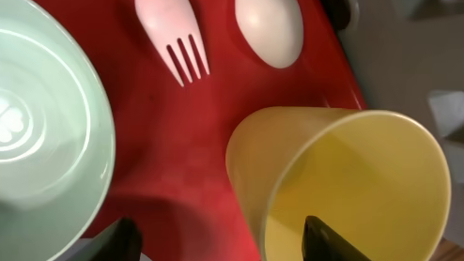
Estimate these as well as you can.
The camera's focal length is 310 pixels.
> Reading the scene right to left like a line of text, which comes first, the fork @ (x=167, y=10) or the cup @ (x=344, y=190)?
The cup
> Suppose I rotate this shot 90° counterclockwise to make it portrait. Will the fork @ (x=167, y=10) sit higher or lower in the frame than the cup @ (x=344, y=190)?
Lower
